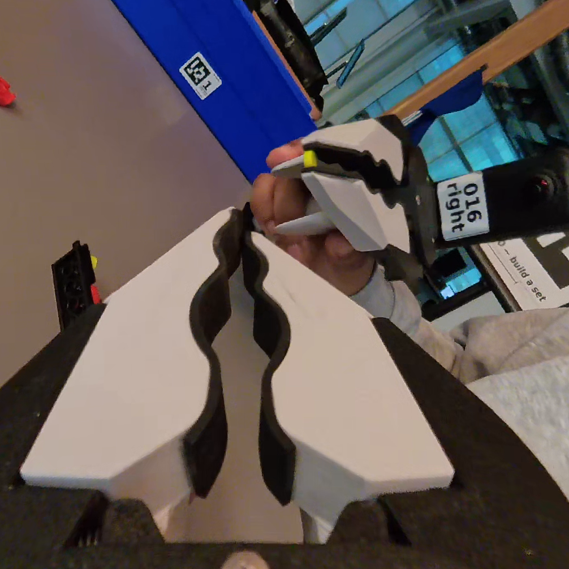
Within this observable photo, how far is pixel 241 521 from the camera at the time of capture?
8.26 inches

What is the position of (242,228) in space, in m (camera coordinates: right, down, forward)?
(-0.013, -0.017, 0.133)

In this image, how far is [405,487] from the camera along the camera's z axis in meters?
0.07

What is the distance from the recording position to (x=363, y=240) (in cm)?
21.3

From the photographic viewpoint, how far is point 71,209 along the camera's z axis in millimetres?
215

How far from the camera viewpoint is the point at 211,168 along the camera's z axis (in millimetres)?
447

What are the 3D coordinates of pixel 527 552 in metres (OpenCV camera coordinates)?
(0.030, 0.033, 0.060)

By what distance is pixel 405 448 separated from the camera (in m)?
0.07

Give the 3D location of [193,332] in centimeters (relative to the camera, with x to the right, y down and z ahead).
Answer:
(-1.8, 0.9, 8.9)

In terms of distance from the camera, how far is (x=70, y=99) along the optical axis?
0.27 metres

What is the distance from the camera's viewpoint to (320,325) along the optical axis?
0.306 feet

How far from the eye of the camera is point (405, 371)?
0.08 metres
